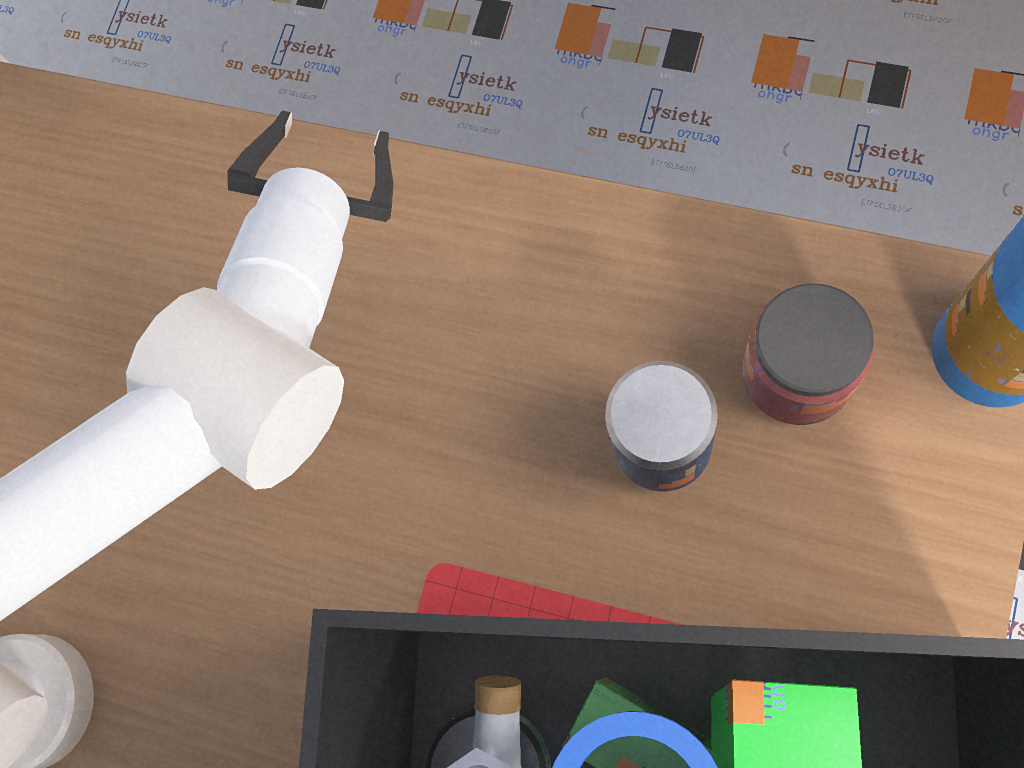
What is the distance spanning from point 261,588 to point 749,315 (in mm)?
436

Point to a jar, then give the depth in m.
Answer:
[807,353], 0.698 m

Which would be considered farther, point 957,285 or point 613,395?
point 957,285

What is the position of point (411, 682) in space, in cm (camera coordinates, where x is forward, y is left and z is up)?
(76.1, 7.3, -21.8)

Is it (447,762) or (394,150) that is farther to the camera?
(394,150)

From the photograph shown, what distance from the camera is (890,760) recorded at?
714 millimetres

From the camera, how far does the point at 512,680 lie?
683 millimetres

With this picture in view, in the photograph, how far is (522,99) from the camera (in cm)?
188.0

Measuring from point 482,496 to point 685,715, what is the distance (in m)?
0.219

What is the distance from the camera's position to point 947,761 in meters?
0.708

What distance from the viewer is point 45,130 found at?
948 mm

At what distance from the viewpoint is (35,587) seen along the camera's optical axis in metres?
0.530

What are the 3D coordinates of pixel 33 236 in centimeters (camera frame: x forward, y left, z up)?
(92.3, 42.4, 13.1)

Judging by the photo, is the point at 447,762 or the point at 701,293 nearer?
the point at 447,762

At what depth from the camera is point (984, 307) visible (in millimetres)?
653

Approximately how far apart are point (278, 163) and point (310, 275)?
1.098ft

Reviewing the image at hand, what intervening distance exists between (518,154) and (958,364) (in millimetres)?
1228

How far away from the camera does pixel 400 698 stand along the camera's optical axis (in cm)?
73.0
